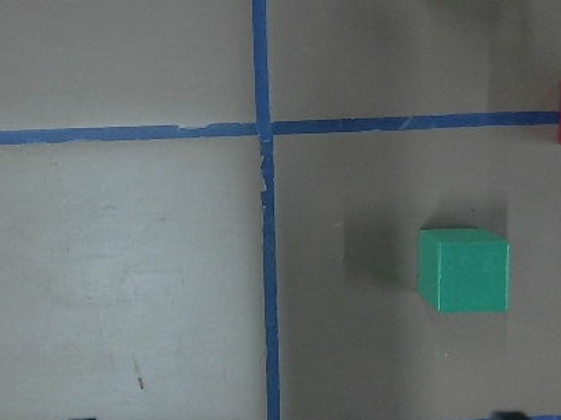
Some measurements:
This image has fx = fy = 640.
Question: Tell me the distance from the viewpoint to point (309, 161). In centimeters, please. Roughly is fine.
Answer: I'd estimate 47 cm.

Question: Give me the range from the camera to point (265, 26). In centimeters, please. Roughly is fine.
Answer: It's about 46 cm away.

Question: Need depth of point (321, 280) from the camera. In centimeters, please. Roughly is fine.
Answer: 49 cm from the camera.

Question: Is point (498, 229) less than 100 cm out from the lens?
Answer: yes

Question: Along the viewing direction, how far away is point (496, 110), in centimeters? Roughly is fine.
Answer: Around 48 cm.

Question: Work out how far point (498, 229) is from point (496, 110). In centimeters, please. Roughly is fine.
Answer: I'd say 9 cm.

